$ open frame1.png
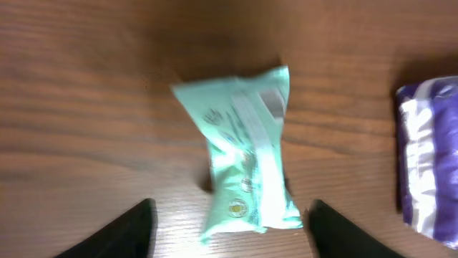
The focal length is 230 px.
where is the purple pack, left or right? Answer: right
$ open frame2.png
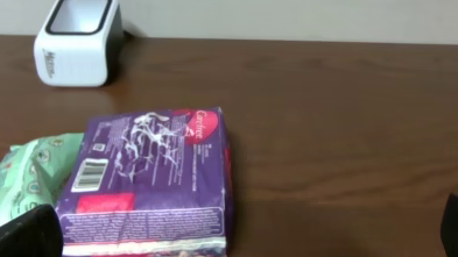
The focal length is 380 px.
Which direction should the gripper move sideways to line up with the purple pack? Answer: left
